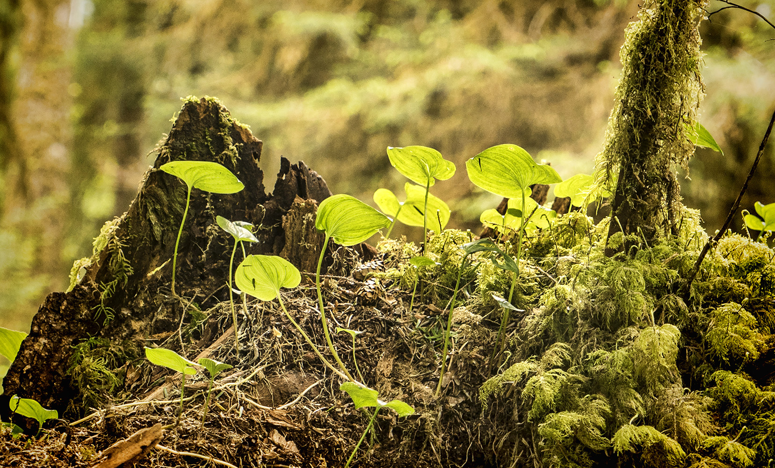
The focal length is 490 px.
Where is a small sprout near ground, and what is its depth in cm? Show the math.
Position in the image: (200, 181)
Edges: (170, 287), (208, 161)
Span in pixels = sqrt((208 - 170)**2 + (287 - 161)**2) = 132 px
Actual span ~ 10.0 cm
Distance from the camera = focal length * actual span / span in pixels = 490 * 10.0 / 132 = 37.1 cm
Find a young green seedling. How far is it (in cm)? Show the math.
Position in the image: (509, 182)
Edges: (501, 331), (504, 145)
Span in pixels = sqrt((504 - 501)**2 + (331 - 145)**2) = 186 px
Actual span ~ 13.6 cm
Distance from the camera = focal length * actual span / span in pixels = 490 * 13.6 / 186 = 35.8 cm
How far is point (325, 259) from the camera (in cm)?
45.8
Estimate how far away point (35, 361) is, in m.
0.375
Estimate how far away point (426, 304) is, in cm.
43.0
